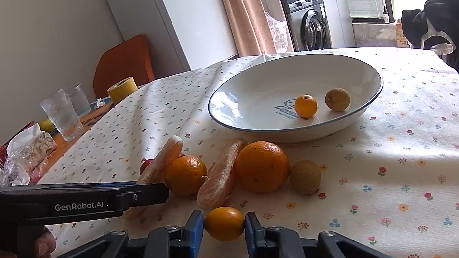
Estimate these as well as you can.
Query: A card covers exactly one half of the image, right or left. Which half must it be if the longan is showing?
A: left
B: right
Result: A: left
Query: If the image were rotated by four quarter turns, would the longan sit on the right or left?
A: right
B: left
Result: A: right
